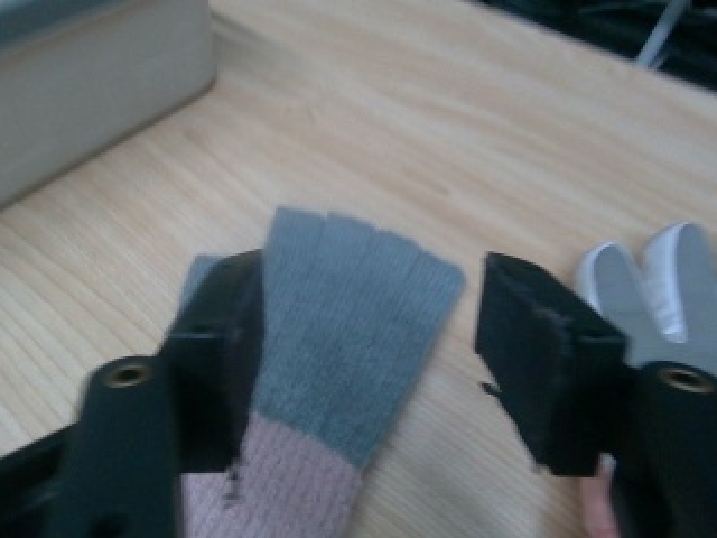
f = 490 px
The photo places the point at <23, 283> at a depth of 8 inches.
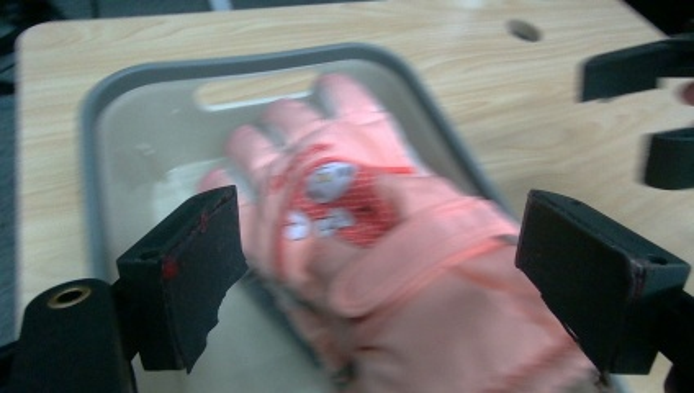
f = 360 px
The photo places the point at <215, 361> at a depth of 8 inches.
